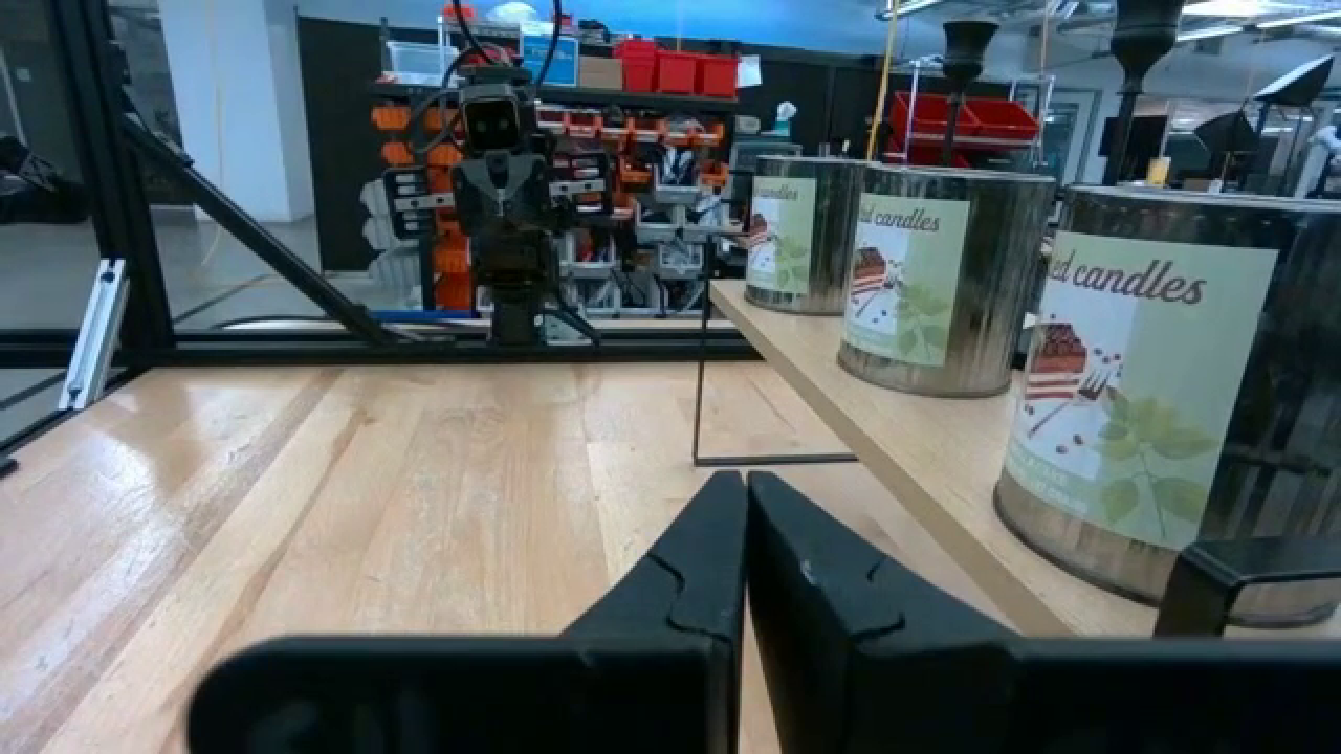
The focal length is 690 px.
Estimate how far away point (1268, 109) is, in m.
3.77
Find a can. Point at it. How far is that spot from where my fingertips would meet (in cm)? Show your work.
Where the fingertips would meet: at (738, 498), depth ~ 10.9 cm
Can: at (948, 244), depth ~ 26.2 cm
Forward = object depth - fingertip depth = 26.2 - 10.9 = 15.3 cm
Right of the fingertips ~ 9.6 cm
Down from the fingertips ~ -7.2 cm
Total distance = sqrt(forward**2 + right**2 + down**2) = sqrt(15.3**2 + 9.6**2 + (-7.2)**2) = 19.4 cm
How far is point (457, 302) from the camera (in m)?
2.72
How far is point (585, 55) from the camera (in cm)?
248.0
